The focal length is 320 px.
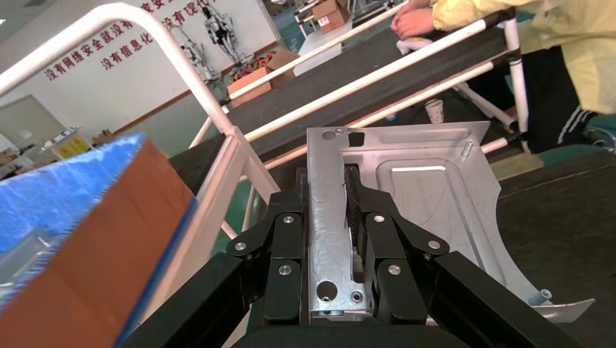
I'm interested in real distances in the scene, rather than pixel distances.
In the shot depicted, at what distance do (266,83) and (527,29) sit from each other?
3.514ft

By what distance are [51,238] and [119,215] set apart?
24.8cm

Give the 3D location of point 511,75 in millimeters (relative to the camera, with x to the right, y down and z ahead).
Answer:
(562, -284, 867)

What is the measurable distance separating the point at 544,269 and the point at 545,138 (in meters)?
0.742

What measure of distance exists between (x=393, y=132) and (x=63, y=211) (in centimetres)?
40.3

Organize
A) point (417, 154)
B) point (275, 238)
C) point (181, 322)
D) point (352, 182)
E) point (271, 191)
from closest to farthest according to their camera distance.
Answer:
point (181, 322), point (275, 238), point (352, 182), point (417, 154), point (271, 191)

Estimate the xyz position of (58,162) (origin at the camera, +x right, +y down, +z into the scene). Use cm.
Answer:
(-28.1, -1.7, 35.1)

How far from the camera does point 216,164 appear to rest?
458 mm

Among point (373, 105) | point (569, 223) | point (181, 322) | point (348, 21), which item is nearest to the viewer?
point (181, 322)

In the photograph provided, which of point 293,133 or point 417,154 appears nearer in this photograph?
point 417,154

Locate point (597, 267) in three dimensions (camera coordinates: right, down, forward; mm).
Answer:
(286, 90, 311)

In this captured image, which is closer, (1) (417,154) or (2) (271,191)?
(1) (417,154)

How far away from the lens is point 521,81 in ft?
2.837

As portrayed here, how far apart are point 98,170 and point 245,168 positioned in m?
0.245

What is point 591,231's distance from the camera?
340 mm

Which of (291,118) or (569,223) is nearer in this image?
(569,223)

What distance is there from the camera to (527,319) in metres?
0.077

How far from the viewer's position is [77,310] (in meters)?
0.186

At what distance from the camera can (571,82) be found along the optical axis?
89.3 cm

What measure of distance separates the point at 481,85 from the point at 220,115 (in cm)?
119.2

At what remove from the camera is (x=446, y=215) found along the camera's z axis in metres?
0.178

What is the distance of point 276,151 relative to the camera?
3.275ft

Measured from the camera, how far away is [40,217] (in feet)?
1.287
